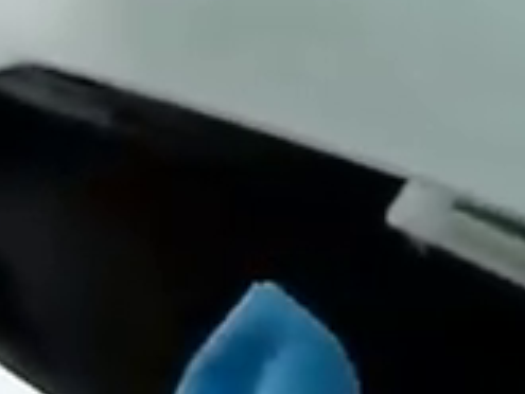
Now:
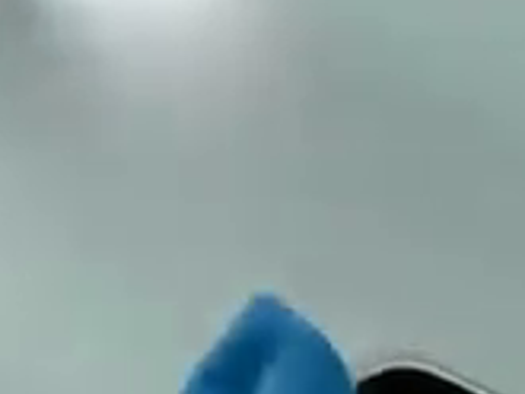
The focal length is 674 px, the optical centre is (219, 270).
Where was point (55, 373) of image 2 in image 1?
out of view
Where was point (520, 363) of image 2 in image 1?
[93, 61]
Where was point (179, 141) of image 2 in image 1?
out of view
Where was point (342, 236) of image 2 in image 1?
[12, 23]
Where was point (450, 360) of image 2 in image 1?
[53, 65]
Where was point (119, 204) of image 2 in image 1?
out of view
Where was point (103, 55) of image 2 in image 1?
out of view
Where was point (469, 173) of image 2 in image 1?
out of view
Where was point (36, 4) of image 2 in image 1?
out of view
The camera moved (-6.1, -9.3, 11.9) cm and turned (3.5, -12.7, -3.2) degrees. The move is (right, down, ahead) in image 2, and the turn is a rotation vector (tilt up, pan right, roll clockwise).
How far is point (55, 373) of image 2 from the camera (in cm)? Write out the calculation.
In image 1: out of view, so can't triangulate
Depth ≈ 18.8 cm
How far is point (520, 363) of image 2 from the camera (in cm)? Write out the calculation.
In image 1: (93, 61)
Lens distortion: too large to triangulate
Depth ≈ 15.2 cm
